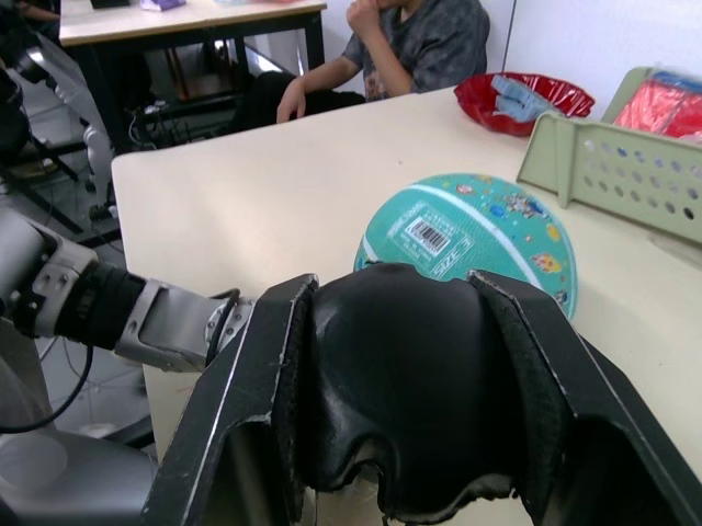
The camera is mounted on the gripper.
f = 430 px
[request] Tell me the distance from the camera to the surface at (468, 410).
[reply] 67 millimeters
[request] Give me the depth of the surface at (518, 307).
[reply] 72 millimeters
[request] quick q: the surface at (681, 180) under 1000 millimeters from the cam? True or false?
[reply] True
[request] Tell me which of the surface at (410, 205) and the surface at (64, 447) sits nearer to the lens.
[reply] The surface at (410, 205)
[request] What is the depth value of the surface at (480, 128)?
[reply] 765 millimeters
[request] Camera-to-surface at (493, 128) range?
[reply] 748 millimeters
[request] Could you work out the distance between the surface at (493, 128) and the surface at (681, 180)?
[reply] 335 millimeters
